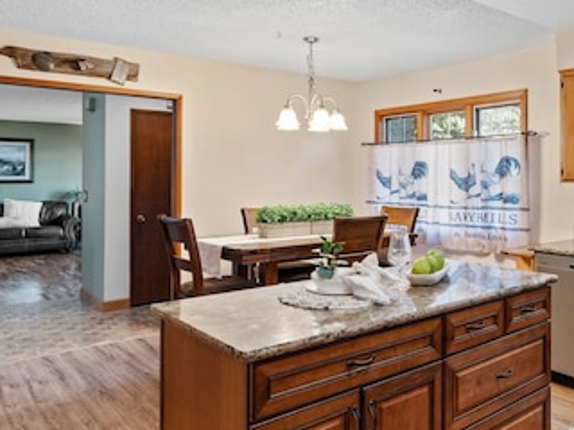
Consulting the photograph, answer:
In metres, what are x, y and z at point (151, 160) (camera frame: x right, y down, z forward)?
(-1.34, -0.58, 5.89)

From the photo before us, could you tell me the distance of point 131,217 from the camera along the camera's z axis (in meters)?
5.81

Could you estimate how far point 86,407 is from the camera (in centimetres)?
352

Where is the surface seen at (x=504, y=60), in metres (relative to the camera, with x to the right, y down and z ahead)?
(1.91, -1.36, 4.42)

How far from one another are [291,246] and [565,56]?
241 centimetres

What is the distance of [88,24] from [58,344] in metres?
2.52

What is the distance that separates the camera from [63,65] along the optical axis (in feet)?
14.7

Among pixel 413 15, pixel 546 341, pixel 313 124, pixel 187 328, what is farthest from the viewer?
pixel 313 124

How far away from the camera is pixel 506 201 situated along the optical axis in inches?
168

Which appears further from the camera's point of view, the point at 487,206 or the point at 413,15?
the point at 487,206

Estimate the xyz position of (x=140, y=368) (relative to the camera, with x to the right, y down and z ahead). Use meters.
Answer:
(-0.98, 1.05, 4.15)

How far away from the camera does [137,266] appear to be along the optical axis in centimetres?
590

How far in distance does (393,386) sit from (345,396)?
20 centimetres

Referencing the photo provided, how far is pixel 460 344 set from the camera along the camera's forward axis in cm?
197

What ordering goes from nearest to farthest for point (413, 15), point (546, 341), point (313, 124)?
point (546, 341) → point (413, 15) → point (313, 124)

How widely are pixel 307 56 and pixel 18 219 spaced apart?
22.9 ft

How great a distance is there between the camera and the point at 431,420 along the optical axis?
74.8 inches

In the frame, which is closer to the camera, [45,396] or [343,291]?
[343,291]

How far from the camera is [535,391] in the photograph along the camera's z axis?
2293mm

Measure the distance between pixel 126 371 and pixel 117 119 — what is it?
103 inches

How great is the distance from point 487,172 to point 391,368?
3095 mm

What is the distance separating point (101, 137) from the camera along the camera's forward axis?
5720mm

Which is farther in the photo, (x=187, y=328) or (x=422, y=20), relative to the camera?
(x=422, y=20)
